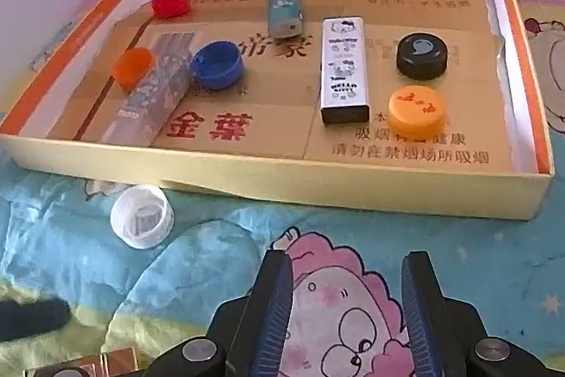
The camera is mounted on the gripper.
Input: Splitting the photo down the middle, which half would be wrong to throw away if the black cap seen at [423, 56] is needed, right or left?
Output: Right.
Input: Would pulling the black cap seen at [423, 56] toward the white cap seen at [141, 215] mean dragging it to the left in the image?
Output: Yes.
